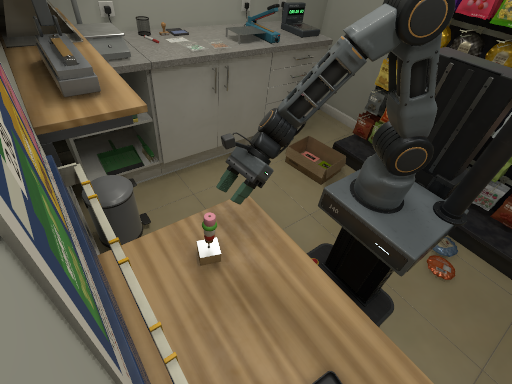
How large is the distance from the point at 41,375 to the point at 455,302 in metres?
2.088

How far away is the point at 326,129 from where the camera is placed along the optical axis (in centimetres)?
300.6

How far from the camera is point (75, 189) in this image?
6.608 ft

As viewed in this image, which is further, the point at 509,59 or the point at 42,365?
the point at 509,59

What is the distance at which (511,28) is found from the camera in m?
1.697

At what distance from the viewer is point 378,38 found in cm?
53.0

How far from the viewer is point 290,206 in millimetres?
2111

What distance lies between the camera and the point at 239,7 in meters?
2.306

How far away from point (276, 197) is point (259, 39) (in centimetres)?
116.2

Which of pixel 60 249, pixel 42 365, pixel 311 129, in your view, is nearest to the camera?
pixel 42 365

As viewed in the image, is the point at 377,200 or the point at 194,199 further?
the point at 194,199

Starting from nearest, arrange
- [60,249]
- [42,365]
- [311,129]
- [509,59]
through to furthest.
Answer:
1. [42,365]
2. [60,249]
3. [509,59]
4. [311,129]

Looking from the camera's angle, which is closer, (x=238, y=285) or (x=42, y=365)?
(x=42, y=365)

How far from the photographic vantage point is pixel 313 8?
108.35 inches

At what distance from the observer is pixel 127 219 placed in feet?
5.237

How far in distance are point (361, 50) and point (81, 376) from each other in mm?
610

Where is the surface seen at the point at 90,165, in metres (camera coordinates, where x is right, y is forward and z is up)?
(-1.123, 1.961, 0.180)

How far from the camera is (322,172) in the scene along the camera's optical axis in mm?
2242

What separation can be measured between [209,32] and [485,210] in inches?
93.51

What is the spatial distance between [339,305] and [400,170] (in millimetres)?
371

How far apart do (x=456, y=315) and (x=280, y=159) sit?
63.54 inches

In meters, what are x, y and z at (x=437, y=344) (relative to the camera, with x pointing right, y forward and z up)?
(0.930, 1.481, -0.781)

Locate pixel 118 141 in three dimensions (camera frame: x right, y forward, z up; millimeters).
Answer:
(-1044, 2195, 383)
